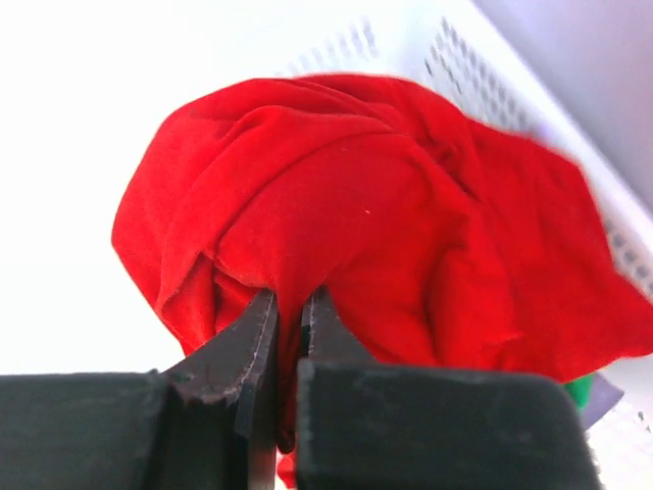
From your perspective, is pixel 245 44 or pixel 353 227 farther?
pixel 245 44

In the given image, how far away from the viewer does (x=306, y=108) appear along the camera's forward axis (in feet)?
0.53

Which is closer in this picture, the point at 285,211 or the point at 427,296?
the point at 285,211

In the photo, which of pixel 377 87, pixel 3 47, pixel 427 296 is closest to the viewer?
pixel 427 296

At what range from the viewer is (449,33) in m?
0.31

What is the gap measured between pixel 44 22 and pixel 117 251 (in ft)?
0.62

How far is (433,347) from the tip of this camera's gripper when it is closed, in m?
0.05

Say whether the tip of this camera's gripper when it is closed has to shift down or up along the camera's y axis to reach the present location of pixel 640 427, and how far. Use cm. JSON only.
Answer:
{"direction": "down", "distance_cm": 8.5}

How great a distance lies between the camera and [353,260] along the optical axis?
0.461ft

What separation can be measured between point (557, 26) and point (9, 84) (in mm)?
365

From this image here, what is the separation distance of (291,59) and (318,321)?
0.26 m

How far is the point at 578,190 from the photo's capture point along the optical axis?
21.3 centimetres

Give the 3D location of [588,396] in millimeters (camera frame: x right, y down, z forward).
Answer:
(156, 90, 267)

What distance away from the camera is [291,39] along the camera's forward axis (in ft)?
1.00

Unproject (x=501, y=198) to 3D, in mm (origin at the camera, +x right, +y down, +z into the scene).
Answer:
(75, -20, 192)

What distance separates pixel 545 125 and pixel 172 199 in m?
0.22

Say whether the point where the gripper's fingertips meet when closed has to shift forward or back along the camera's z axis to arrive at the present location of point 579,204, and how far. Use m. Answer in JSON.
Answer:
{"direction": "forward", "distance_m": 0.061}

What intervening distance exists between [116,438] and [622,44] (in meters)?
0.28

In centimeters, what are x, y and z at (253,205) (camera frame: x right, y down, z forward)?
(-2.2, -1.2, 13.3)

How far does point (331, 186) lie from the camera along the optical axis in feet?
0.45

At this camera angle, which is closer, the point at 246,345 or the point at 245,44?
the point at 246,345

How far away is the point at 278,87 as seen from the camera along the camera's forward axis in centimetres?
16.0

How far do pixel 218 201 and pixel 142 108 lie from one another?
29.5 centimetres

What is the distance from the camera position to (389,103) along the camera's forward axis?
7.07 inches

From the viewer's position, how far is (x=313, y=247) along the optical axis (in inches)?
5.05

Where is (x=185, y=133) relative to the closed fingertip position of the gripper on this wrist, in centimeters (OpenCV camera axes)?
(-4.0, -5.9, 1.1)

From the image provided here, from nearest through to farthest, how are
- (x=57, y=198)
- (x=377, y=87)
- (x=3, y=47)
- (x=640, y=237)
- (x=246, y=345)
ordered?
1. (x=246, y=345)
2. (x=377, y=87)
3. (x=640, y=237)
4. (x=3, y=47)
5. (x=57, y=198)
